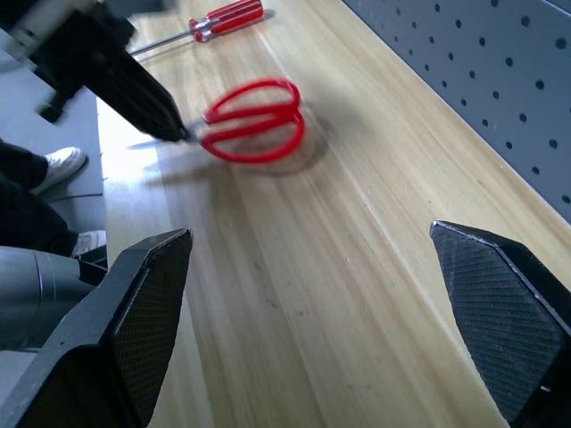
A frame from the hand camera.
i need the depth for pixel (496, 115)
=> Pixel (496, 115) sits about 0.23 meters away.
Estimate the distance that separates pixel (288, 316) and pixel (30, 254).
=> Around 0.32 meters.
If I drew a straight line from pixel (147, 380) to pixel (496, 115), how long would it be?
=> That's roughly 0.25 meters.
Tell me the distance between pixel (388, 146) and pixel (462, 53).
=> It comes to 0.08 meters.
